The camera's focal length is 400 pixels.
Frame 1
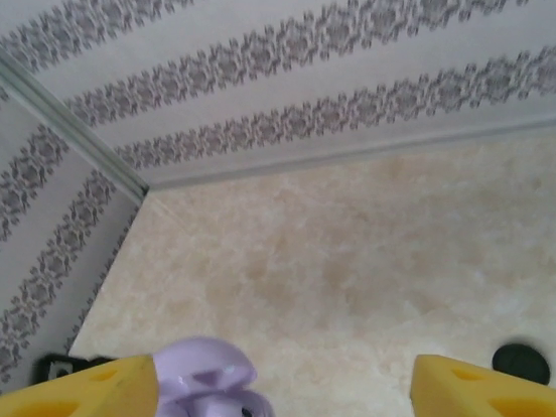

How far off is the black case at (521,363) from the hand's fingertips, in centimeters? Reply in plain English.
Around 37.7 centimeters, I'd say.
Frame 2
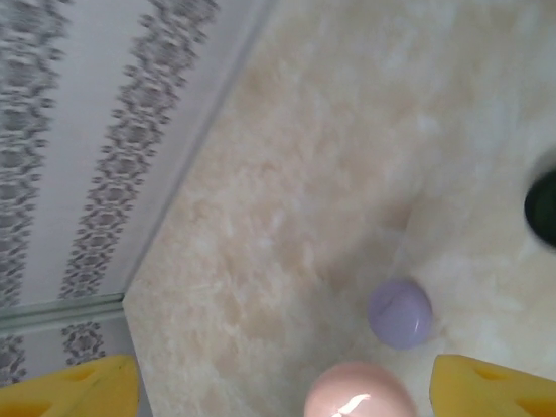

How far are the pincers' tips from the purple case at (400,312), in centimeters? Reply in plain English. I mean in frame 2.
I estimate 20.3 centimeters.
